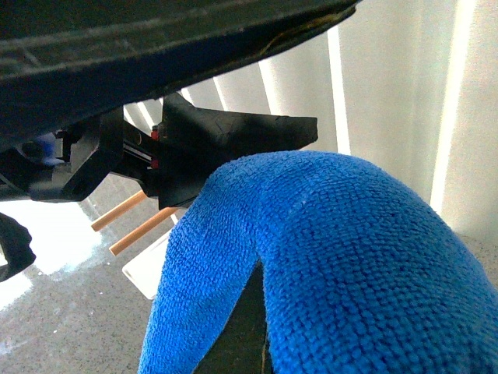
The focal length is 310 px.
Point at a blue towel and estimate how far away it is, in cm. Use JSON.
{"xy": [376, 290], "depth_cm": 6.2}
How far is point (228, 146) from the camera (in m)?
0.169
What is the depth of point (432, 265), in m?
0.069
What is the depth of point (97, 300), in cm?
52.9
